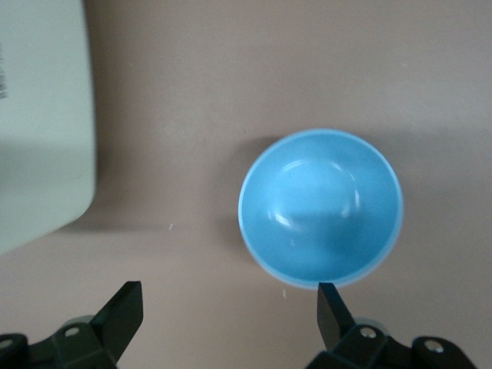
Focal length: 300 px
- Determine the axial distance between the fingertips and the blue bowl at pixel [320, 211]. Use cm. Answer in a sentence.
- Ignoring sideways offset, the blue bowl at pixel [320, 211] is ahead of the fingertips along the gripper's axis by 12.8 centimetres.
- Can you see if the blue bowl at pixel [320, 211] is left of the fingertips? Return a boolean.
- False
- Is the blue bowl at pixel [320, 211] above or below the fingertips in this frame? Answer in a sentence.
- The blue bowl at pixel [320, 211] appears above the fingertips in the frame.
